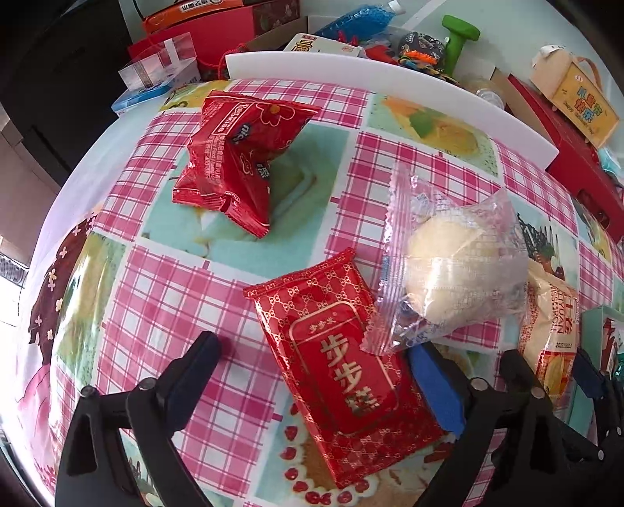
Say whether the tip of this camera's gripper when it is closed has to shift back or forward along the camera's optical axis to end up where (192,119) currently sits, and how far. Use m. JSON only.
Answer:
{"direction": "forward", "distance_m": 0.025}

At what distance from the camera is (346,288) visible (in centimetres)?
11.2

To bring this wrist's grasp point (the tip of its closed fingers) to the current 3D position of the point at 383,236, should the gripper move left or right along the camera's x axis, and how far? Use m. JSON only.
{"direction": "right", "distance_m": 0.041}

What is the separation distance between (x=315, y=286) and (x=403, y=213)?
52mm

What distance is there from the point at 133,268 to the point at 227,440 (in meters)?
0.119

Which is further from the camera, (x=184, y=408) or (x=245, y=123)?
(x=245, y=123)

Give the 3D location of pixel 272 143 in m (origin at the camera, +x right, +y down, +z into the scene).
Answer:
(-0.020, -0.065, 0.112)

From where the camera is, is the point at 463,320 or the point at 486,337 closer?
the point at 463,320

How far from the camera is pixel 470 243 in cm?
7.6

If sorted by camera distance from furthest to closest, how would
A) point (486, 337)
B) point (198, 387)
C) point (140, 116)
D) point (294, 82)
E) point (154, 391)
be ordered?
point (140, 116), point (294, 82), point (486, 337), point (198, 387), point (154, 391)

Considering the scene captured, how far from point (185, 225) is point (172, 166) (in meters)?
0.055

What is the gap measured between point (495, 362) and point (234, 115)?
199mm

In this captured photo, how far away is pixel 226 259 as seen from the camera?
0.421 feet

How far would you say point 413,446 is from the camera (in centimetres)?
8.5

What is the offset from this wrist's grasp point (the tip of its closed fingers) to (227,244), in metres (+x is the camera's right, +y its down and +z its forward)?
(-0.048, -0.048, 0.000)

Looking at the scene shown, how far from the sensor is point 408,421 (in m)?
0.089

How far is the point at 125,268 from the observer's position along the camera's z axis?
0.125 meters

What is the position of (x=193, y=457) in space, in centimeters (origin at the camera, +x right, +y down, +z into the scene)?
(-6.5, 10.5, 9.0)

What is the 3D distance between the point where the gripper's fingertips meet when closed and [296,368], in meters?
0.034

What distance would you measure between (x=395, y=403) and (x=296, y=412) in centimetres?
4.7

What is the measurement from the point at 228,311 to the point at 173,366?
45 mm

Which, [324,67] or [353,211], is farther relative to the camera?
[324,67]

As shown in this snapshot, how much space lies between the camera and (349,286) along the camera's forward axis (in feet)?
0.368

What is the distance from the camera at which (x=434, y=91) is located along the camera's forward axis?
0.163m

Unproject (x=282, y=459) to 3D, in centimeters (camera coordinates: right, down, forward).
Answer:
(-1.4, 9.6, 9.2)

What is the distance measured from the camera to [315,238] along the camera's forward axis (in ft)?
0.430

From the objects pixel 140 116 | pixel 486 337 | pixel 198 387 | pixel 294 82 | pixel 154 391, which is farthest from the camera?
pixel 140 116
